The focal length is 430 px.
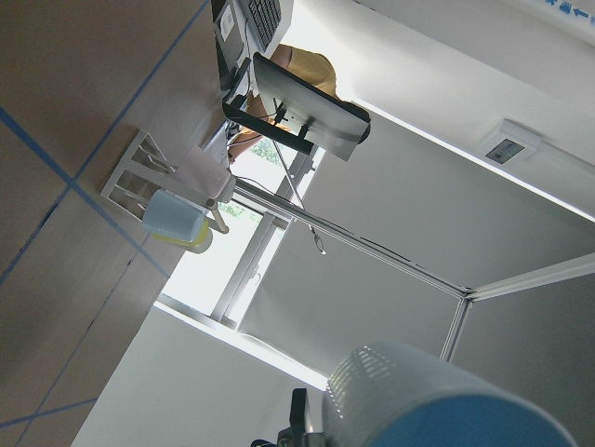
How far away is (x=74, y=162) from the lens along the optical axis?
60.6cm

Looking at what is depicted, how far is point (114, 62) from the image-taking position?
586 mm

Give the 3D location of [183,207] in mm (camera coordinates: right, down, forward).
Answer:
(-191, -31, 722)

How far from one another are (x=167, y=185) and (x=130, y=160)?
7.9cm

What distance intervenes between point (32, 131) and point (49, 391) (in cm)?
64.6

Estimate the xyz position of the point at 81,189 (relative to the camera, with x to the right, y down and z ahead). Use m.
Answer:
(-0.327, -0.055, 0.653)

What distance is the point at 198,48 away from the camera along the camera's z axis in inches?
31.60

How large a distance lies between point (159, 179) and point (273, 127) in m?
0.606

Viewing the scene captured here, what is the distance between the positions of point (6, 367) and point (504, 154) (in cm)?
263.4

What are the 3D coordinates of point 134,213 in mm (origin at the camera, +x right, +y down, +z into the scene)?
(-332, -25, 878)

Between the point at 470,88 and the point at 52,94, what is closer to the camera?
the point at 52,94

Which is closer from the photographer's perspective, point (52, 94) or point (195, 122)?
point (52, 94)

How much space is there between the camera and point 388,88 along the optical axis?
2.661 m

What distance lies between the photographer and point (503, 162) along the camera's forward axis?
8.757 feet

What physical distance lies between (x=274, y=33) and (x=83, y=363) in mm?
1220

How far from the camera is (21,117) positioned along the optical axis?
1.555ft

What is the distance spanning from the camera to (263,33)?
1384 millimetres

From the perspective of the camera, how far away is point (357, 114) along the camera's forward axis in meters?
1.017

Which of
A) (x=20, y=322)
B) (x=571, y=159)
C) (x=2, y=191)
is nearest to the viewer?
(x=2, y=191)

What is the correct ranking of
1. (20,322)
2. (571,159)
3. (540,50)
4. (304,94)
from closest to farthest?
1. (20,322)
2. (304,94)
3. (540,50)
4. (571,159)

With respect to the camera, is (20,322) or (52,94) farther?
(20,322)

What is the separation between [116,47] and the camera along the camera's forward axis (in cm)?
57.3

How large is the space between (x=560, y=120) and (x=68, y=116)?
8.020 ft
